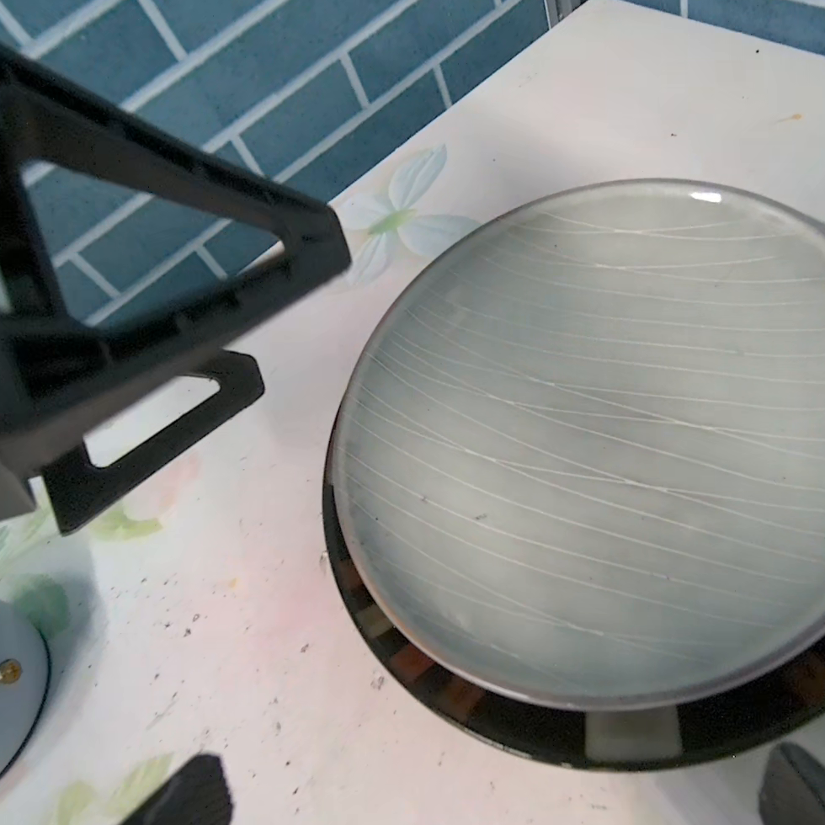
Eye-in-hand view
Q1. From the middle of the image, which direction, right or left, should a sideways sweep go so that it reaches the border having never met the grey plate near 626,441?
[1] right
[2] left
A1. 2

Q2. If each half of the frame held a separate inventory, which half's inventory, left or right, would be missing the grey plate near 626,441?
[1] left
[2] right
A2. 1

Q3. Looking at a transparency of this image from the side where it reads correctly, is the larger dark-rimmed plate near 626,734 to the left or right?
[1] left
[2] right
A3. 2

